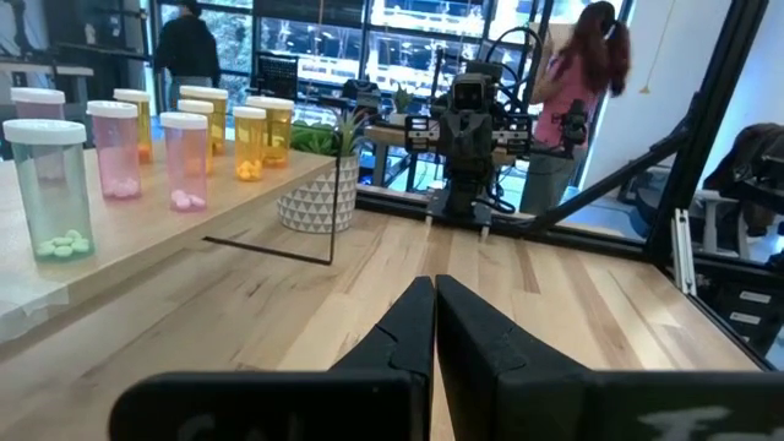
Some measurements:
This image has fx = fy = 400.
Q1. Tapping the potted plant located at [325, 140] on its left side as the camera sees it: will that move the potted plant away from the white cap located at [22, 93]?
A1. Yes.

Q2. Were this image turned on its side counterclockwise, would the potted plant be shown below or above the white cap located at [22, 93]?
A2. Above.

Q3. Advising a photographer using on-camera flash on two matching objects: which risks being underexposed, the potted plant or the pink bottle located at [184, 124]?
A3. The potted plant.

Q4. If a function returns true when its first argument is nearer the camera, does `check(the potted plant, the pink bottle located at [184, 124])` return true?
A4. No.

